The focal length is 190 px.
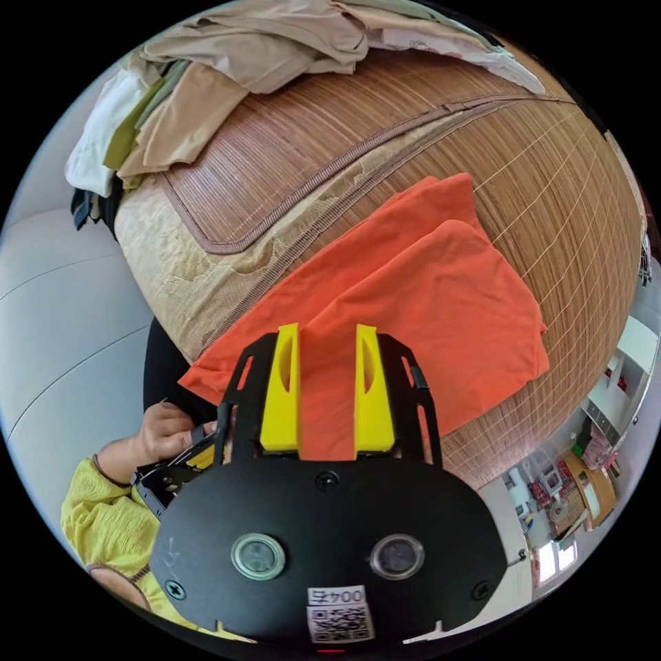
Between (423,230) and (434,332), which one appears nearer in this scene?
(423,230)

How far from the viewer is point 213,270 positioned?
0.182 meters

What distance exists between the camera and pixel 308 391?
20.7cm

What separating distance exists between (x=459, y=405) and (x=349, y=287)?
223mm

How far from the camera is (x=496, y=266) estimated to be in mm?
143

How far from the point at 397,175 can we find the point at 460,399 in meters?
0.280

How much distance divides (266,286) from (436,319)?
0.180 meters

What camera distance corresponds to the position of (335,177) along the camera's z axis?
152 mm

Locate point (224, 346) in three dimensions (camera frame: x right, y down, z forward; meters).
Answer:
(-0.113, 0.012, 0.183)

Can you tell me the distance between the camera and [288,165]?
0.150 metres

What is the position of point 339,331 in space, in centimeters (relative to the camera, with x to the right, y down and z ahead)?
(0.8, -0.3, 17.8)

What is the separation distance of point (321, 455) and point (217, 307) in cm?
23.6

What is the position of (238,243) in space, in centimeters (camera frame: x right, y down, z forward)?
(-9.9, -9.7, 17.7)

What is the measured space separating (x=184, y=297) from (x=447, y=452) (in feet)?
1.549

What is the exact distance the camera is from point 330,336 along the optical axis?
17.9 centimetres

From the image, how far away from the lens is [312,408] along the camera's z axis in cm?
21.5

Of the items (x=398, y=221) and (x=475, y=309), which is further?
(x=475, y=309)

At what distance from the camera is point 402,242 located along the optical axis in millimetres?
152

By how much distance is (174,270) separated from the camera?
0.178m

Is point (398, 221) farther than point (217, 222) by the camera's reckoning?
No

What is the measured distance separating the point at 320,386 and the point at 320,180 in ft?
0.708
